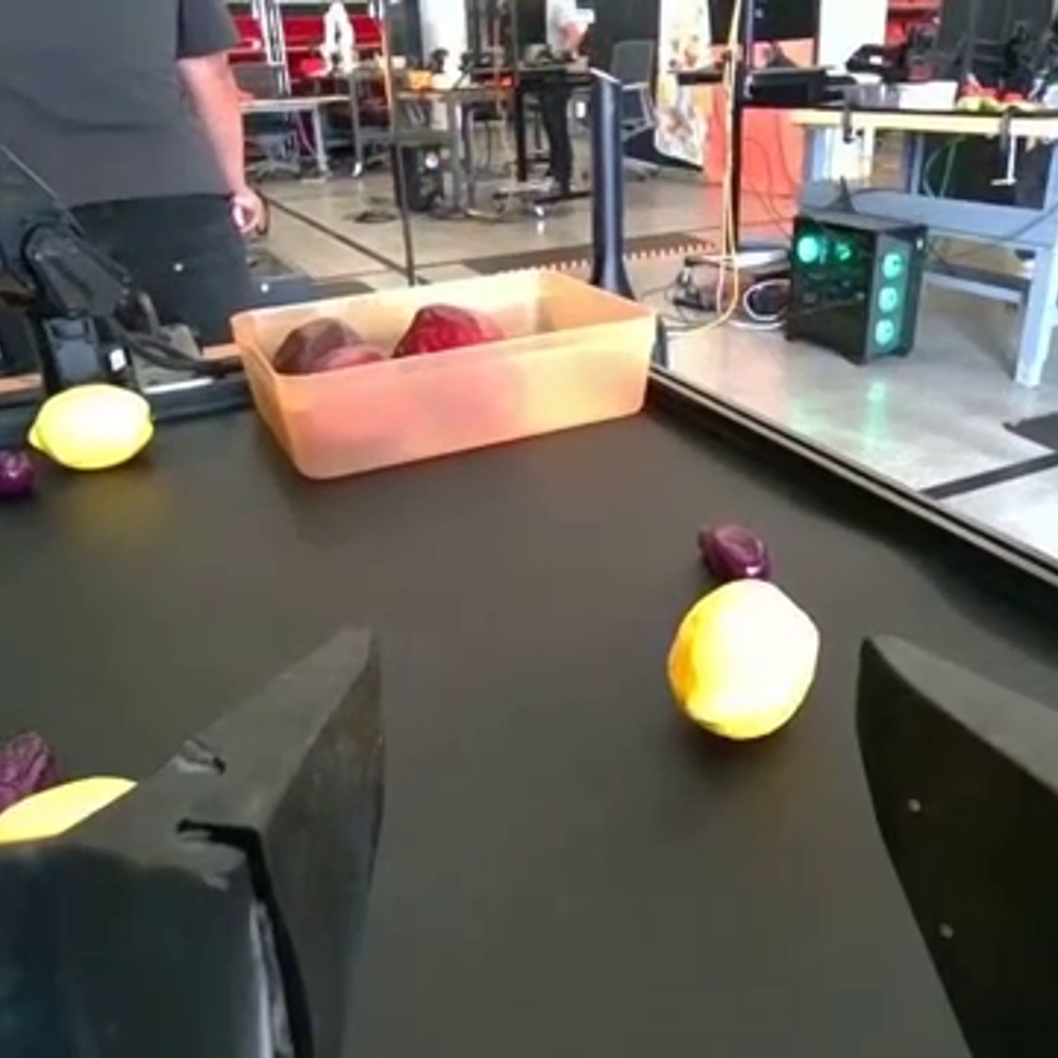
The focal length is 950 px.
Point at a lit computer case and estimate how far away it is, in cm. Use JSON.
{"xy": [865, 280], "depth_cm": 349.5}
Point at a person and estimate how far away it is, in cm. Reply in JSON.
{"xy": [89, 133], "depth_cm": 115.6}
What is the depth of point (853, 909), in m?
0.273
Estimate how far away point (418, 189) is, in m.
5.132
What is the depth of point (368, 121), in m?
5.062
